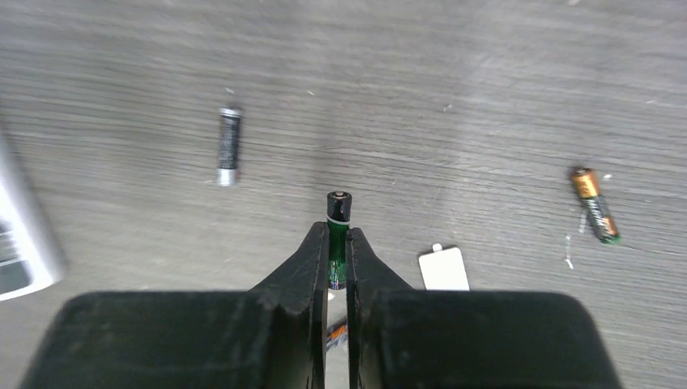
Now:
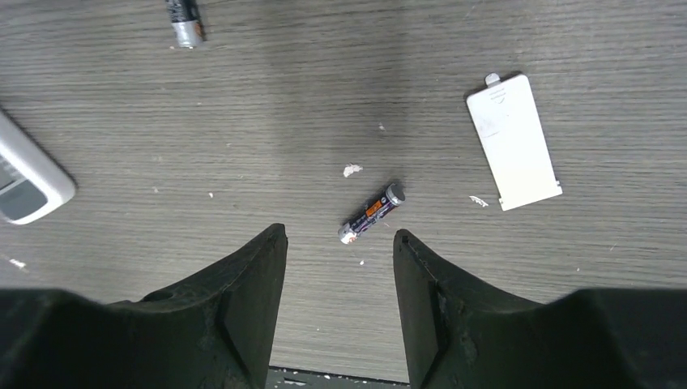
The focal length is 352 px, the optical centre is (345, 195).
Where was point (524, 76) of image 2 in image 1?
[458, 249]
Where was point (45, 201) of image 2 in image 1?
[30, 282]
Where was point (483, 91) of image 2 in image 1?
[430, 254]
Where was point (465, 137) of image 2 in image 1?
[415, 284]
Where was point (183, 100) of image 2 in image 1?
[202, 219]
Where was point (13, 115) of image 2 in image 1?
[39, 202]
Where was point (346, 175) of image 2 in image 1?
hidden
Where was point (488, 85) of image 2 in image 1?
[434, 250]
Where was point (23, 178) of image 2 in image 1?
[20, 258]
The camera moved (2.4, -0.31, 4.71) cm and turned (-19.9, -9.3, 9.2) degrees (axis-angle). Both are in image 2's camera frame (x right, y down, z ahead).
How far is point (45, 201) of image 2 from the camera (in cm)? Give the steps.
Same point in image 1: (30, 282)
Lens distortion: small
Without the rotation = (30, 282) rotated by (19.9, 9.3, -9.2) degrees = (136, 193)
Shift in x = 136 - 45 = 91 px
Pixels from centre = 136 - 345 = -209 px
Depth = (focal length × move right - pixels from centre × move ahead) / shift = (352 × 2.4 - (-209) × 4.71) / 91 = (844.8 - (-984.39)) / 91 = 1829.19 / 91 = 20.1 cm
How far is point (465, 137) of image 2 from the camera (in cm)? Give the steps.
Same point in image 1: (415, 284)
Lens distortion: small
Without the rotation = (415, 284) rotated by (19.9, 9.3, -9.2) degrees = (479, 144)
Shift in x = 479 - 465 = 14 px
Pixels from centre = 479 - 345 = 134 px
Depth = (focal length × move right - pixels from centre × move ahead) / shift = (352 × 2.4 - 134 × 4.71) / 14 = (844.8 - 631.14) / 14 = 213.66 / 14 = 15.3 cm
